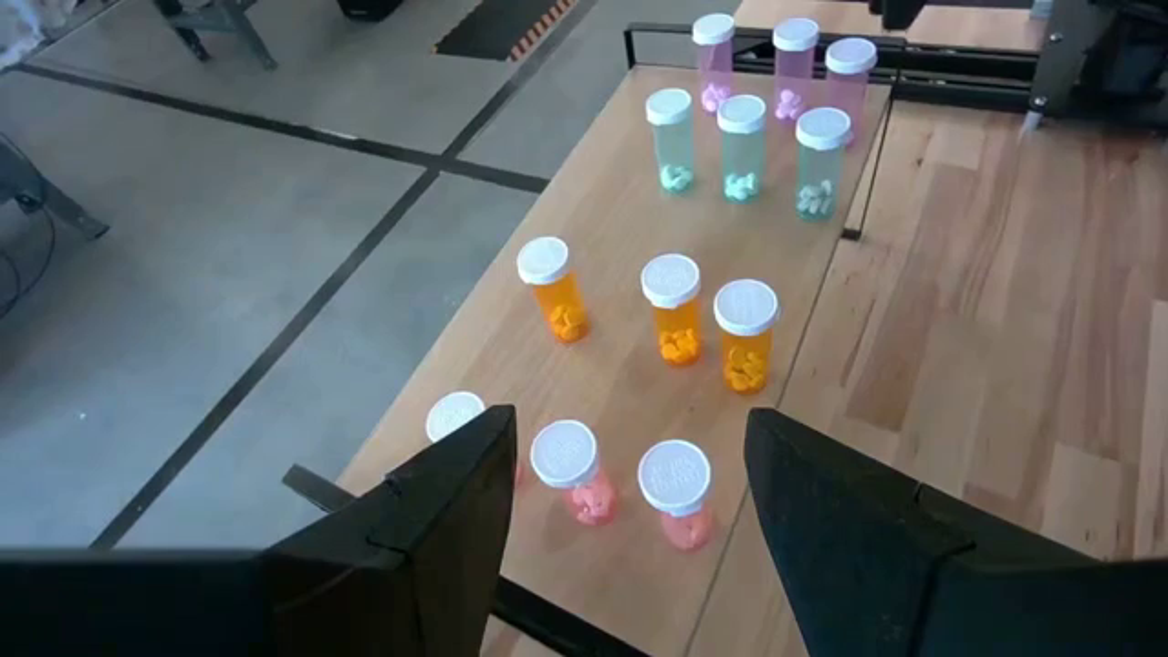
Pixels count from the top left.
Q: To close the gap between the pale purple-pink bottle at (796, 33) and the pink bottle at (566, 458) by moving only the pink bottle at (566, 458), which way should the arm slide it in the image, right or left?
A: right
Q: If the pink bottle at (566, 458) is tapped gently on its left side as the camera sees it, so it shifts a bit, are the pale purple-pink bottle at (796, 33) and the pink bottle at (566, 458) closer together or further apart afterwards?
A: closer together
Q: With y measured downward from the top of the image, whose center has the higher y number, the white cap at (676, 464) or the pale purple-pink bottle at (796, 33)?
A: the white cap
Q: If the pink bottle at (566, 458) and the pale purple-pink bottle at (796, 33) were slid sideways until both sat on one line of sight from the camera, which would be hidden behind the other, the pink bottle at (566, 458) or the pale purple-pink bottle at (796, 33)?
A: the pale purple-pink bottle
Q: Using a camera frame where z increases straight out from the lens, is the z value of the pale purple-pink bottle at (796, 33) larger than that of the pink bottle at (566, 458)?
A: yes
